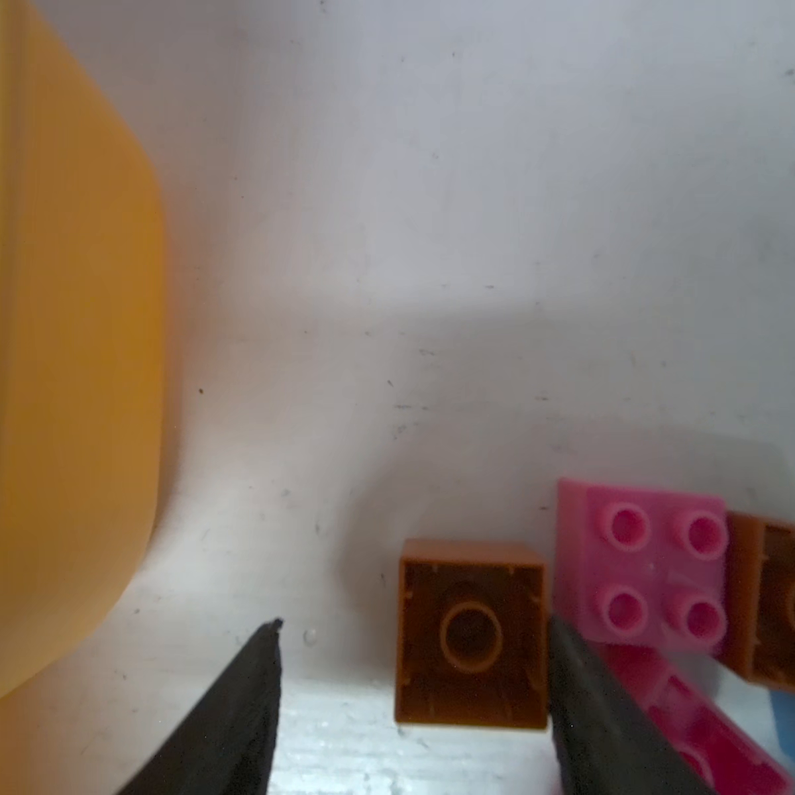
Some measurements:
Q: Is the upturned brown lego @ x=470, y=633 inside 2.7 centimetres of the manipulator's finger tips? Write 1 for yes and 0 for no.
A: 1
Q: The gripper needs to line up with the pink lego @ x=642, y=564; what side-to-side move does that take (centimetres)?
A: right by 5.0
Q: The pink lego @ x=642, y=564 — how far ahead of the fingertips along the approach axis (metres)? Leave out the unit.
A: 0.011
